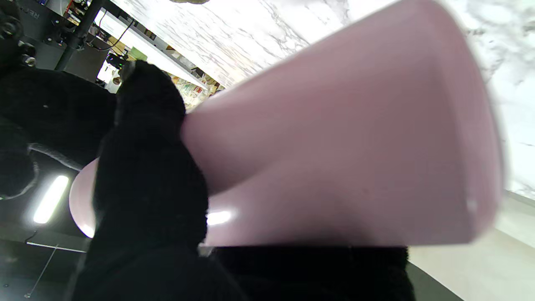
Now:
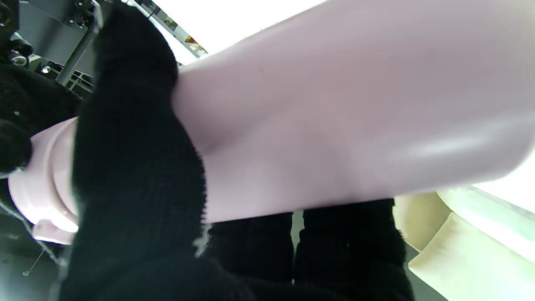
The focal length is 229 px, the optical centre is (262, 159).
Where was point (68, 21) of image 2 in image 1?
[46, 39]
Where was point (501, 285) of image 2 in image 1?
[476, 256]
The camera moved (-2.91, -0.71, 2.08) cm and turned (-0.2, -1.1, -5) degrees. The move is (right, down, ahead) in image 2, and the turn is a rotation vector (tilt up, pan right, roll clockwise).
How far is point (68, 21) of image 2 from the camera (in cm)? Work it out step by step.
Same point in image 1: (46, 39)
Lens distortion: small
With the camera's turn undone = (46, 39) rotated by (0.2, 1.1, 5) degrees = (65, 22)
Parallax in x = 65 - 68 = -3 px, too small to triangulate
Depth by eye ≈ 84.4 cm
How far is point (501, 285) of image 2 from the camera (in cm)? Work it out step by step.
Same point in image 1: (476, 256)
Lens distortion: too large to triangulate
Depth by eye ≈ 38.2 cm
